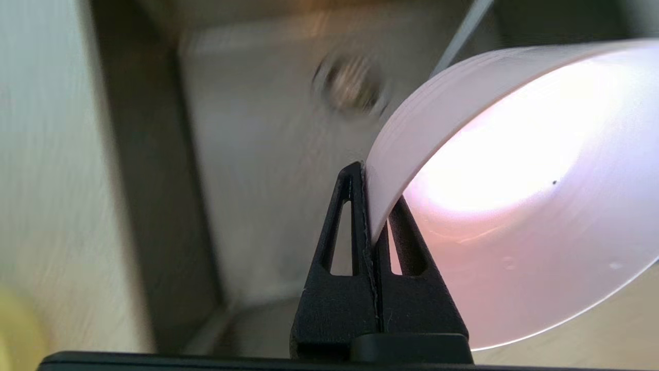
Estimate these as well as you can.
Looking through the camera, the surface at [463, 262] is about 19 centimeters away.
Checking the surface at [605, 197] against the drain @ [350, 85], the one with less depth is the surface at [605, 197].
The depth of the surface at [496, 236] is 20 centimeters.
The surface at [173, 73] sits 45 centimeters from the camera.
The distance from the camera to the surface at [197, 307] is 35 centimeters.
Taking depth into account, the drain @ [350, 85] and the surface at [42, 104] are 36 centimeters apart.
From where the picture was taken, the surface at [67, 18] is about 25 centimeters away.
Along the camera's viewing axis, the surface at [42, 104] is 24 centimeters out.
